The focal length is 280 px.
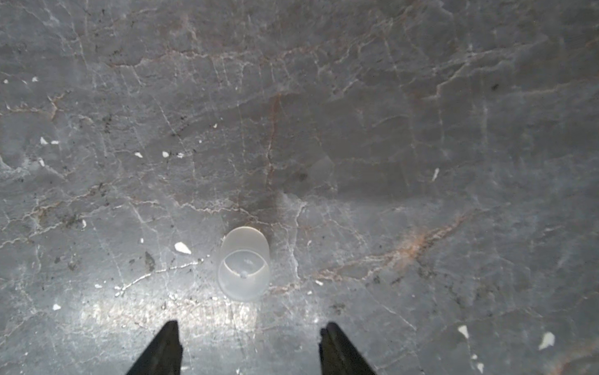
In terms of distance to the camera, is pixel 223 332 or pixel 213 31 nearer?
pixel 213 31

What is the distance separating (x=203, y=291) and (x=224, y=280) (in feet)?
0.043

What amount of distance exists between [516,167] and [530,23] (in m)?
0.063

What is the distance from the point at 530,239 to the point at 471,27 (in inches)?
4.18

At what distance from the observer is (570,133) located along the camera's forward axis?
0.161 m

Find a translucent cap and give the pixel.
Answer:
(243, 265)

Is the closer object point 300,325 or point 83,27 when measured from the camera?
point 83,27

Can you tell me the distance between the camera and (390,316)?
0.544 ft

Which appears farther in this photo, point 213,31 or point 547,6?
point 547,6

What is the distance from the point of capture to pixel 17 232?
0.122 m

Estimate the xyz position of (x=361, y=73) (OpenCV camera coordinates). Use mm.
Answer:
(28, -51, 138)

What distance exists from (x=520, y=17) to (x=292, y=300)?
0.554 ft

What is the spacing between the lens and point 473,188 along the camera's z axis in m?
0.159

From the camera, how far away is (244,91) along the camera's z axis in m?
0.130

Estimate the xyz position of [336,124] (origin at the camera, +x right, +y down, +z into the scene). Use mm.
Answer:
(17, -29, 141)

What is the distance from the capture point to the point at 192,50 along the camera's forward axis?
0.122 m

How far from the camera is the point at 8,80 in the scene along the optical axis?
109 mm

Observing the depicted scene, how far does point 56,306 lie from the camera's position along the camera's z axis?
133mm
